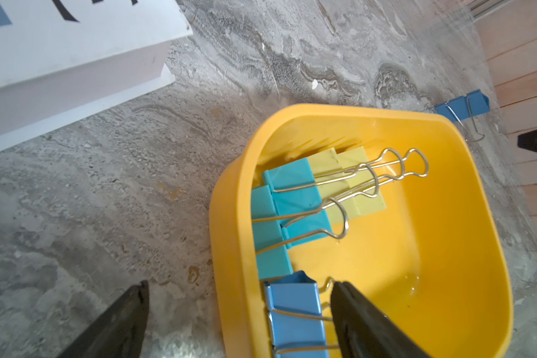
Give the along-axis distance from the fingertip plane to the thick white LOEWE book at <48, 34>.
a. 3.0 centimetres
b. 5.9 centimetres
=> a
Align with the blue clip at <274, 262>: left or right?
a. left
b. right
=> b
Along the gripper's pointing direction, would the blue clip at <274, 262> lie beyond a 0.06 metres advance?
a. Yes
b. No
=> b
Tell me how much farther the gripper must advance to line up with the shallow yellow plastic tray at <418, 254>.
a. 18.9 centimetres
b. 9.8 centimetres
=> b
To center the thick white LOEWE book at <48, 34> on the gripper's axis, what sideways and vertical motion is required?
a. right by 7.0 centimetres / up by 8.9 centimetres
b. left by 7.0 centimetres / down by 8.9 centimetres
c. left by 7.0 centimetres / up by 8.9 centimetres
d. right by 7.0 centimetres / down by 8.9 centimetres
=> c
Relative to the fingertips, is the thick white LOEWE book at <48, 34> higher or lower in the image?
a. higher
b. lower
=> a
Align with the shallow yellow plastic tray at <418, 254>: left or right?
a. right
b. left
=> a
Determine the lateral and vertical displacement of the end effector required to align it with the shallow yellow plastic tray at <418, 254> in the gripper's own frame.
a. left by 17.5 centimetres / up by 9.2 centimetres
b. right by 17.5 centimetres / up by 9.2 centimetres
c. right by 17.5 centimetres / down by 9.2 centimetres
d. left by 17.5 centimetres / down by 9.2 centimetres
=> c
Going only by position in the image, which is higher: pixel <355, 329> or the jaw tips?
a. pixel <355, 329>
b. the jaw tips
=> b
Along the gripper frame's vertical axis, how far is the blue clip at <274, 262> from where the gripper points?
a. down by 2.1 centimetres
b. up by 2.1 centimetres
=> a
